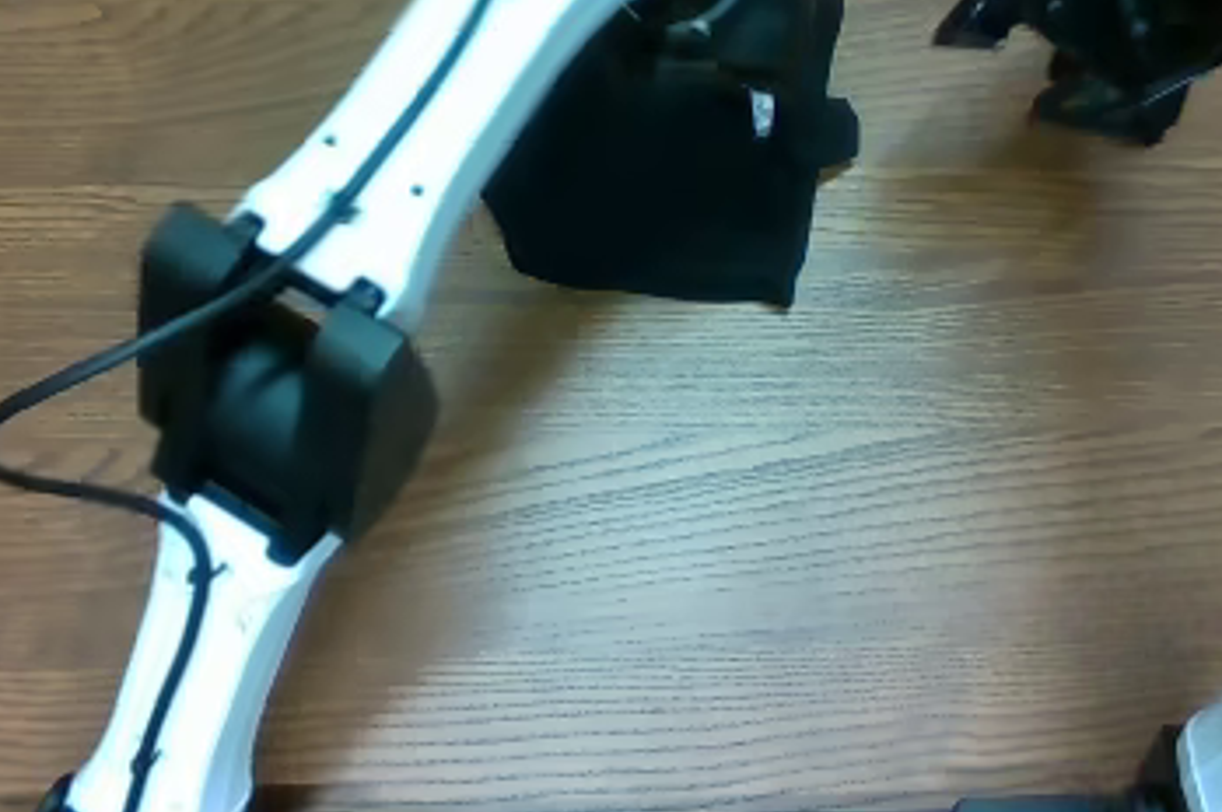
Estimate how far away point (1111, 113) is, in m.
0.792
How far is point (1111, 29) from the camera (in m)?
0.748
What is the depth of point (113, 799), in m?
0.654
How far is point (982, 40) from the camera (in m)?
0.776
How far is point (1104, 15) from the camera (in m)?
0.749
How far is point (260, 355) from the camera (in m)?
0.557
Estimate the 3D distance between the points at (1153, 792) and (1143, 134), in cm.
31.1
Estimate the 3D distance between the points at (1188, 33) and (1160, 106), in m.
0.056
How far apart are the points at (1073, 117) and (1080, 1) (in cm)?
9.4
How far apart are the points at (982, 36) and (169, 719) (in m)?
0.477
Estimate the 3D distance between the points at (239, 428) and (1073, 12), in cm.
44.6
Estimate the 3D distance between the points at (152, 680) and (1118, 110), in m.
0.516
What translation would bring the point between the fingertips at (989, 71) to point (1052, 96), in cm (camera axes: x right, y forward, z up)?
3.5, 0.2, -1.3
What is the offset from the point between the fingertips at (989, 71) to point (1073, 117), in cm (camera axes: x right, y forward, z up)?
3.8, -2.4, -2.6
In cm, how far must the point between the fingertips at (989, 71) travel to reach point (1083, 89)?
8.9
